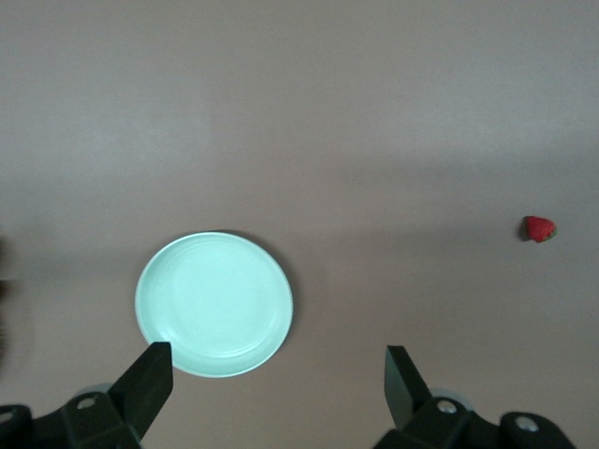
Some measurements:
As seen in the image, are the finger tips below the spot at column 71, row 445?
no
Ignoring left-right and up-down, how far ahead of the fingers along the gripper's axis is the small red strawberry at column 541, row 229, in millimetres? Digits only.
303
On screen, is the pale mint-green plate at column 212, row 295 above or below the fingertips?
above
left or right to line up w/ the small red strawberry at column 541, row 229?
right
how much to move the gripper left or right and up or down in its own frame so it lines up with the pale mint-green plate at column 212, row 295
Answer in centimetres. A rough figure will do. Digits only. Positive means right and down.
[-11, 5]
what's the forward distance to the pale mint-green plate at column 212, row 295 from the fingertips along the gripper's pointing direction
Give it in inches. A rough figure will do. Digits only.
12
